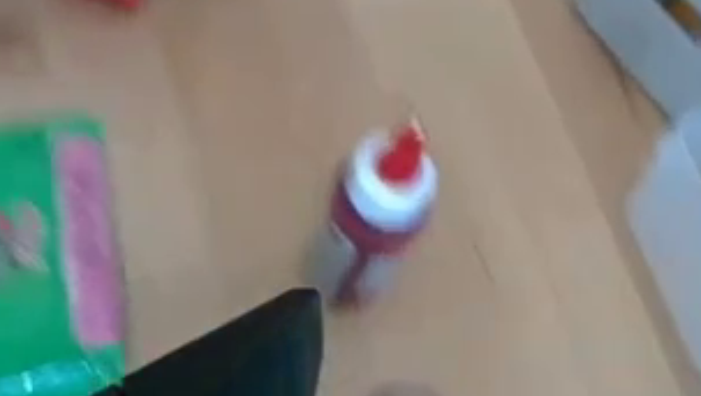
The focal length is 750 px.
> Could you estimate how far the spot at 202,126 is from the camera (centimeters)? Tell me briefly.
The spot at 202,126 lies at roughly 35.1 cm from the camera.
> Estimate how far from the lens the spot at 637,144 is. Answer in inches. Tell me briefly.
In this image, the depth of the spot at 637,144 is roughly 15.6 in.
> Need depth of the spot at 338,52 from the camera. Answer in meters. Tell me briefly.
Looking through the camera, the spot at 338,52 is about 0.383 m away.
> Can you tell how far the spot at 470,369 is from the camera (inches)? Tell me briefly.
From where the picture was taken, the spot at 470,369 is about 12.7 in away.
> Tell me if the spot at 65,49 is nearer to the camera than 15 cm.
No.
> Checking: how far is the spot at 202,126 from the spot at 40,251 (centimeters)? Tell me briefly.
Going straight from the spot at 202,126 to the spot at 40,251 covers 16.9 cm.
